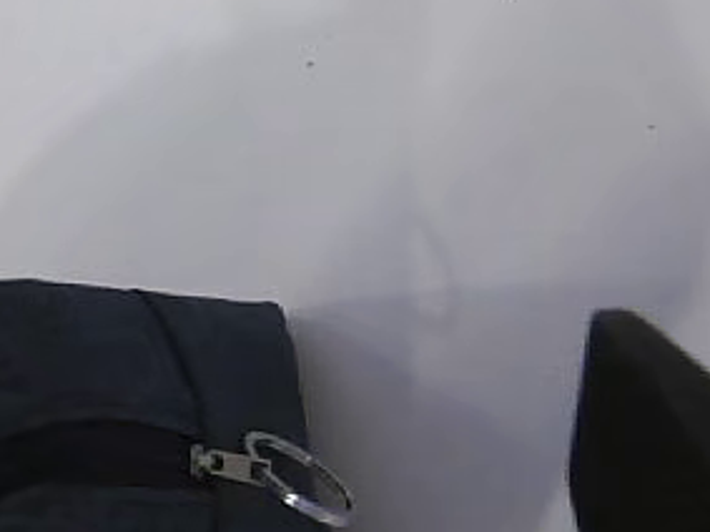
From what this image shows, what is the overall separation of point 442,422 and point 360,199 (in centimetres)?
7.1

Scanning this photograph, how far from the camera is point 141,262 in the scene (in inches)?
15.65

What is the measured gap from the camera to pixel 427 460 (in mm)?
327

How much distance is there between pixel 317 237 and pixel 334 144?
3.0cm

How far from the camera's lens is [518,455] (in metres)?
0.315

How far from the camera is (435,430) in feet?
1.078

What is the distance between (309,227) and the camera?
0.367 m

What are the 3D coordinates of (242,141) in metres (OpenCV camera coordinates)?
(-0.036, -0.040, 0.390)

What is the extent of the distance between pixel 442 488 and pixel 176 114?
6.29 inches

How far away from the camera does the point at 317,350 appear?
35.4 centimetres

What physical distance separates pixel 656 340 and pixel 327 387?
24.0 centimetres

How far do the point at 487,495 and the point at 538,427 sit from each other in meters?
0.021

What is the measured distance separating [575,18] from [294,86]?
3.63 inches

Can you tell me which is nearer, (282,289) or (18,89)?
(282,289)

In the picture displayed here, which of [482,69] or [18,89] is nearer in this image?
[482,69]

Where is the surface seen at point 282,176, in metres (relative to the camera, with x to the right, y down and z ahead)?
(-0.022, -0.027, 0.378)

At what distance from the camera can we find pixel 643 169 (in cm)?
32.1

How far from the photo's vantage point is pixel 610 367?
0.109 m

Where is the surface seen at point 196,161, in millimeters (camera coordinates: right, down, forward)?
(-51, -34, 398)

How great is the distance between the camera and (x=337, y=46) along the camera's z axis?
0.383 metres

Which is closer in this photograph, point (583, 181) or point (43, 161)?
point (583, 181)
